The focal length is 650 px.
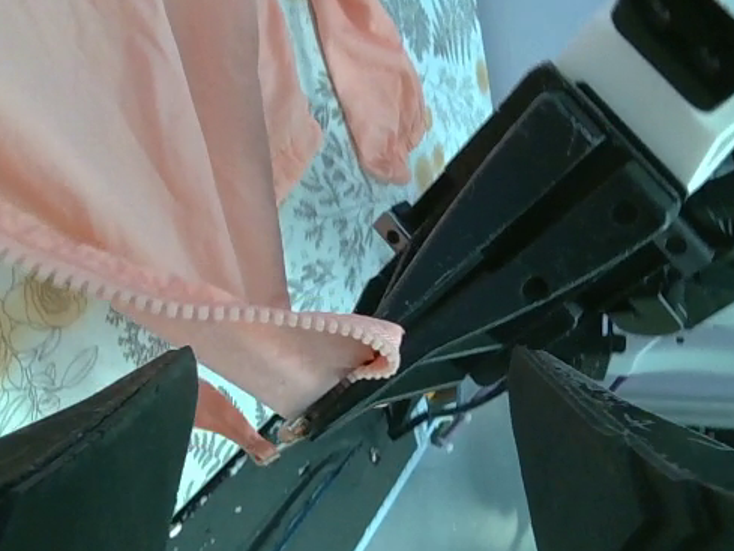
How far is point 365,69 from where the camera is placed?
1.406 feet

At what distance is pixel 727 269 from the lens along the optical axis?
0.962 feet

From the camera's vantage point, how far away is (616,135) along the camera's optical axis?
0.19 meters

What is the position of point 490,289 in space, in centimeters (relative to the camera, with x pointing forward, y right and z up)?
(19.2, 3.7, -0.4)

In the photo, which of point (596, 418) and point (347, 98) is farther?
point (347, 98)

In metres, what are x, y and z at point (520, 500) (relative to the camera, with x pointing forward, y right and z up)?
(0.753, 0.180, -0.265)

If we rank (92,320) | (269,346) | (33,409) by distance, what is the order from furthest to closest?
(92,320), (33,409), (269,346)

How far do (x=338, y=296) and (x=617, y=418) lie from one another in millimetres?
324

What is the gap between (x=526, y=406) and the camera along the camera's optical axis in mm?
136

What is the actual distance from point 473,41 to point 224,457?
531 millimetres

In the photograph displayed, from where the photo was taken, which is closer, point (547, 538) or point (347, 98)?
point (547, 538)

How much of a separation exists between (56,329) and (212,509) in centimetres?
12.1

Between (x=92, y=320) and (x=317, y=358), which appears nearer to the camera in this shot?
(x=317, y=358)

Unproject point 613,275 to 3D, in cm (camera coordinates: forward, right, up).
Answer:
(21.5, 8.2, 0.0)

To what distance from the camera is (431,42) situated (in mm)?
581

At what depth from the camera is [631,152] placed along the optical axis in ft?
0.62

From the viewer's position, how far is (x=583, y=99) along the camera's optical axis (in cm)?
19.0

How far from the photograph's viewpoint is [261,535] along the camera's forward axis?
1.104 ft

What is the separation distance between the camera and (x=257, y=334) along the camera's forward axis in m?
0.17

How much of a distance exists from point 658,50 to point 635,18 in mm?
11

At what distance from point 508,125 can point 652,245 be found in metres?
0.06

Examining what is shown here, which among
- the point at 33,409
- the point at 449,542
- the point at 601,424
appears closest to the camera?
the point at 601,424

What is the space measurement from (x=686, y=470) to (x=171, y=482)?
0.303ft
